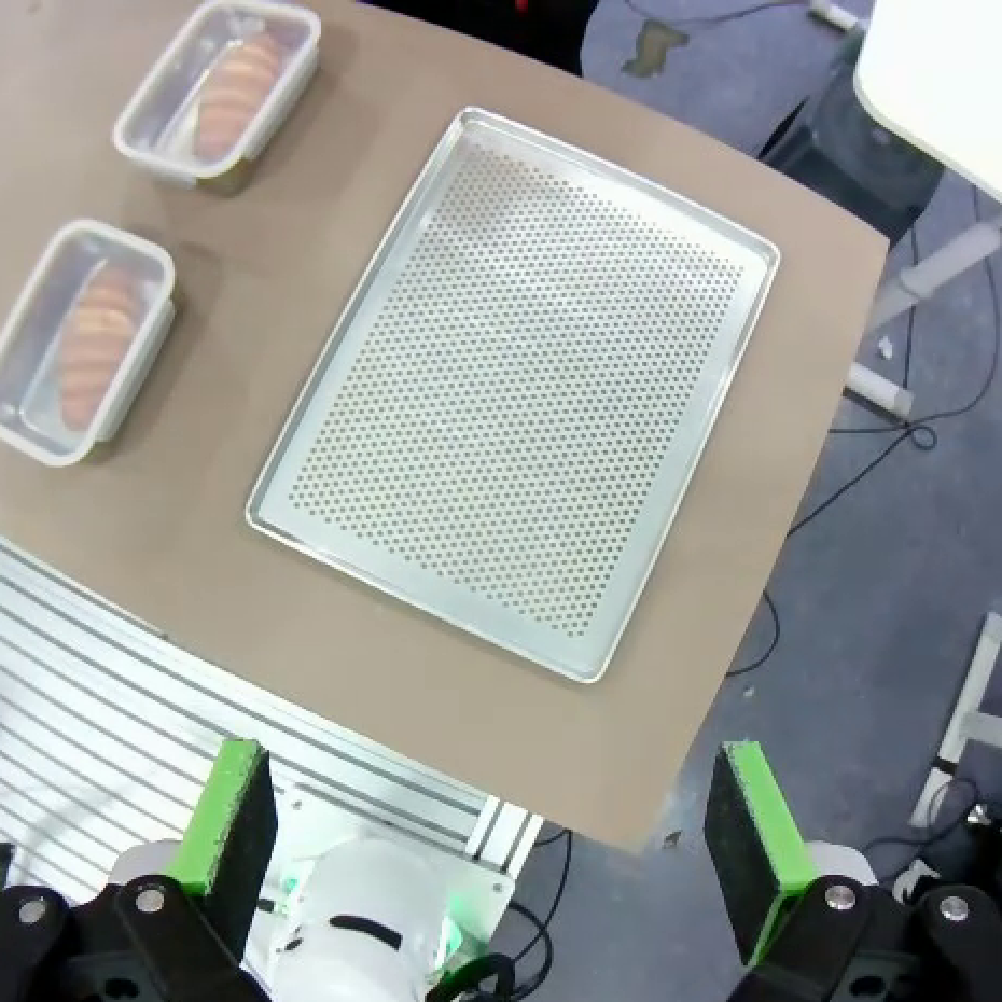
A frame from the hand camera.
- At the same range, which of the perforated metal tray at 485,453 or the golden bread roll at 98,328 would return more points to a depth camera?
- the perforated metal tray
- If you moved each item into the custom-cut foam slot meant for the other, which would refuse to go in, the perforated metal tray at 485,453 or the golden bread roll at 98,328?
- the perforated metal tray
